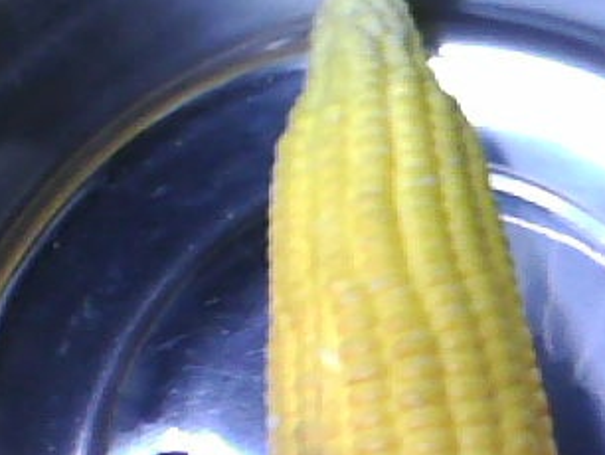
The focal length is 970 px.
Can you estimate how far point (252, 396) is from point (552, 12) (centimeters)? approximately 10 centimeters
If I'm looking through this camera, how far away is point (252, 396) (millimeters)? approximately 198 millimeters
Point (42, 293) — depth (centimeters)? approximately 20 centimeters
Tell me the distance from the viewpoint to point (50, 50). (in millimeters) approximately 182 millimeters
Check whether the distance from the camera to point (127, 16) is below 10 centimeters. nope
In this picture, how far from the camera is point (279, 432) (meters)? approximately 0.12 meters
